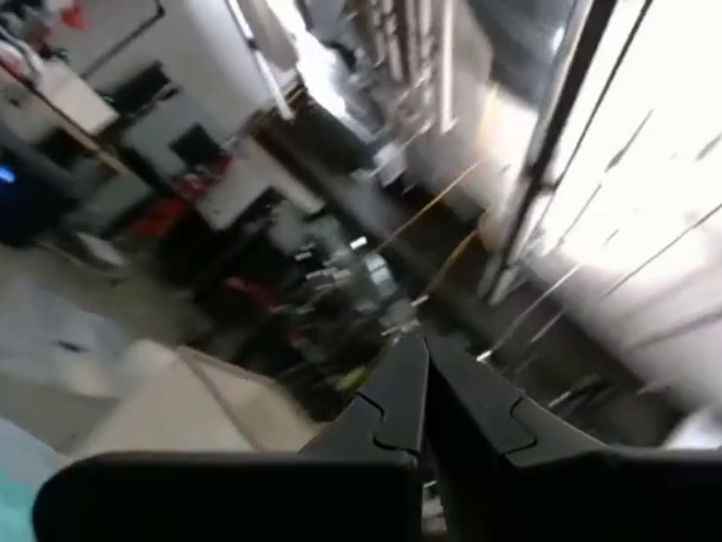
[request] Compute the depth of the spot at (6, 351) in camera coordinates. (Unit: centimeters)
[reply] I'd say 211.3 cm.
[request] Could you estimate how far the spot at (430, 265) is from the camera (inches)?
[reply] It's 200.0 in away.
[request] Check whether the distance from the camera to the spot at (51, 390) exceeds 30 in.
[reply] Yes.
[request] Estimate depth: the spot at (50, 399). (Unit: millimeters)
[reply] Roughly 2050 mm from the viewpoint.
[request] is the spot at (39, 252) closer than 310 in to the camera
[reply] Yes.
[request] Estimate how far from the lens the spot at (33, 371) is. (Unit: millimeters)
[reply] Close to 2118 mm.
